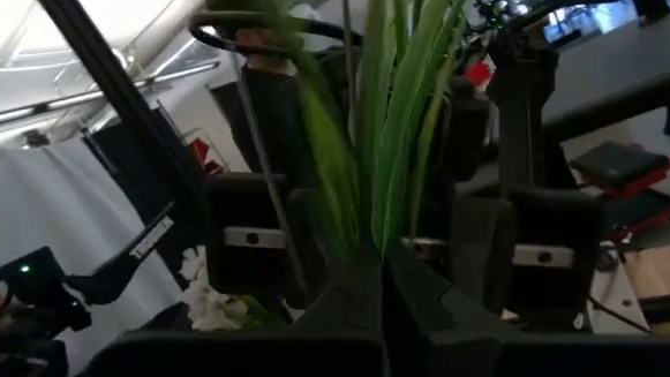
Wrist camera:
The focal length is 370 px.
Q: what depth is point 269,189 at
A: It's roughly 174 mm from the lens.
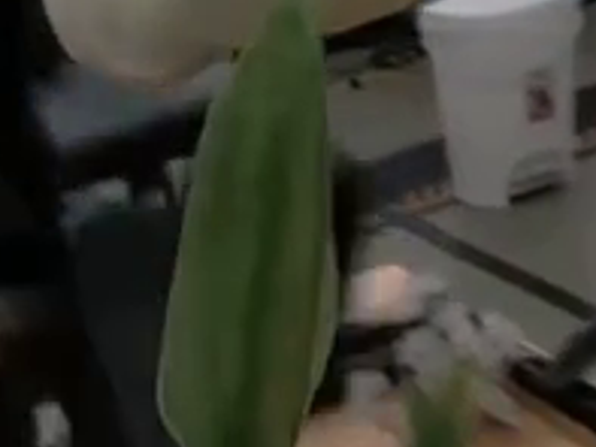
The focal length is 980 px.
Q: what depth is point 594,348 at
A: It's roughly 710 mm from the lens.
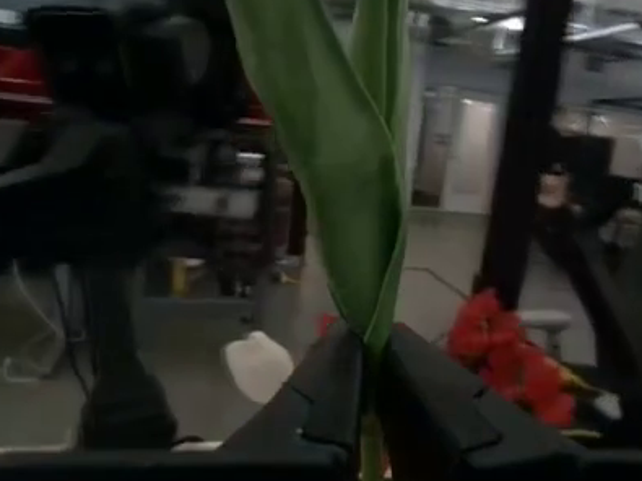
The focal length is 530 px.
Q: what depth is point 96,444 at
A: It's roughly 464 mm from the lens.
